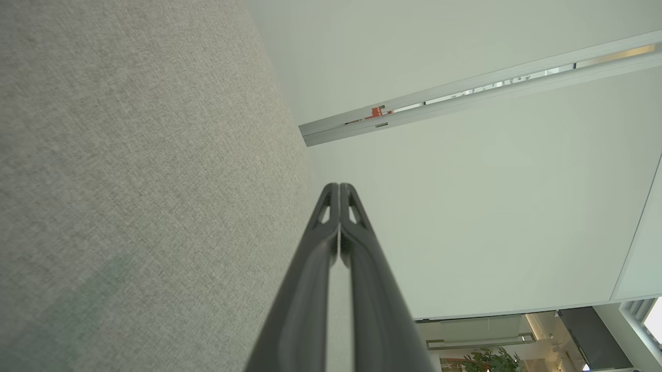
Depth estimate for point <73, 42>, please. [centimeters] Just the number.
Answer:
12.6
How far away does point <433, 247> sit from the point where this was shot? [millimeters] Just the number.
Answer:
917
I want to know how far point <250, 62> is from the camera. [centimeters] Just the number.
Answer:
29.8
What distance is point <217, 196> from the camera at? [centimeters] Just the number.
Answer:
20.2
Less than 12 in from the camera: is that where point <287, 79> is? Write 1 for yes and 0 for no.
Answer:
0
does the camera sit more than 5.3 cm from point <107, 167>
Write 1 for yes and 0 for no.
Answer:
1
